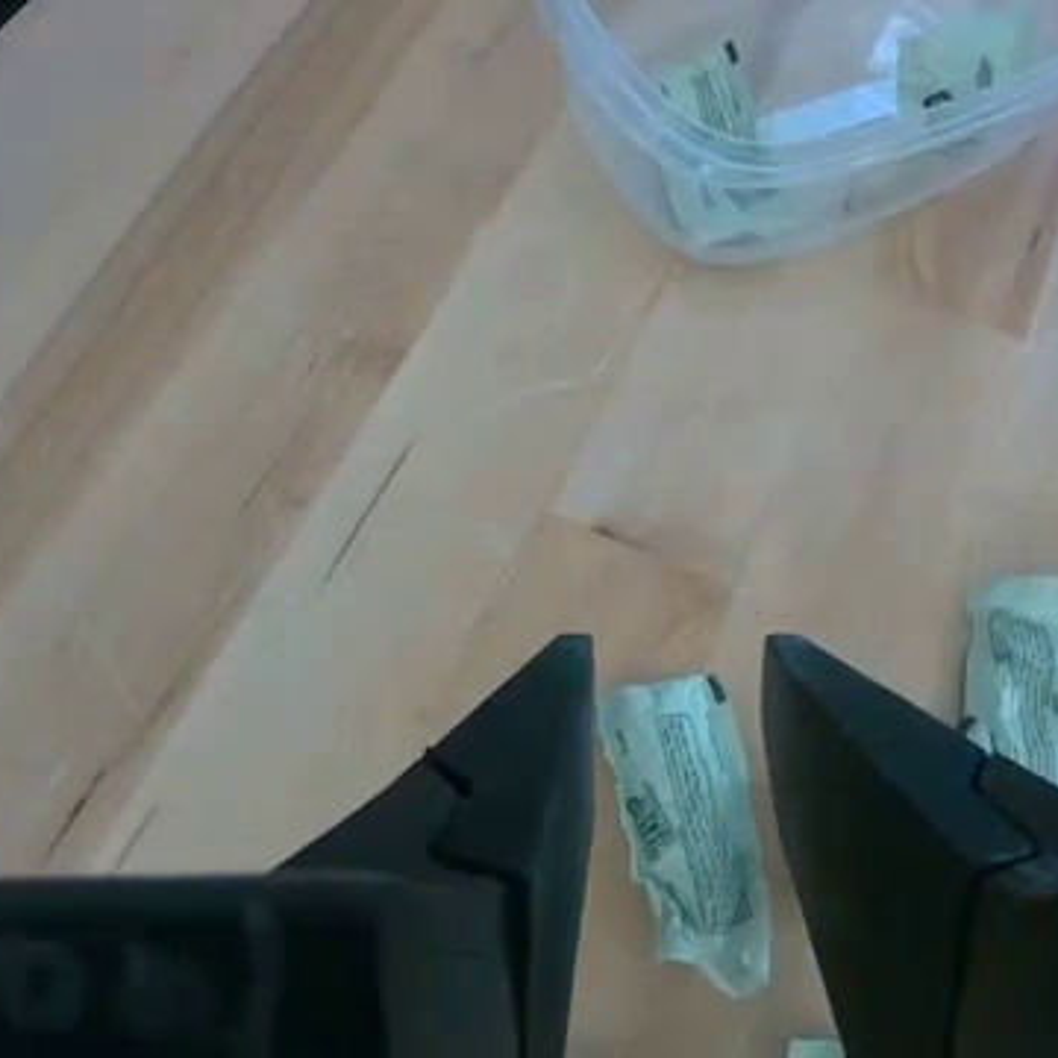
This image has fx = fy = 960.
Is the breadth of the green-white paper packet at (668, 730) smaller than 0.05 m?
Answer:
Yes.
